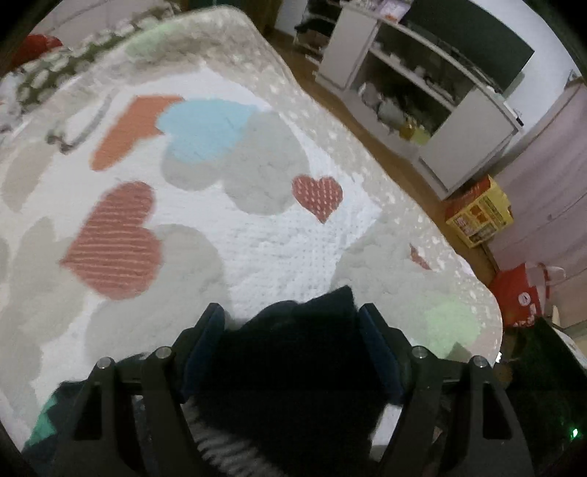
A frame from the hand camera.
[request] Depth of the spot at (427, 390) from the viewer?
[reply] approximately 5.0 cm
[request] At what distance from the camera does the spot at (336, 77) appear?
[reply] approximately 113.2 cm
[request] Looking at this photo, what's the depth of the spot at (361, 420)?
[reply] approximately 11.5 cm
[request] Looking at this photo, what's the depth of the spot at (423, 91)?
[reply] approximately 90.8 cm
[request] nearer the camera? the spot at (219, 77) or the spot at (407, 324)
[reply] the spot at (407, 324)
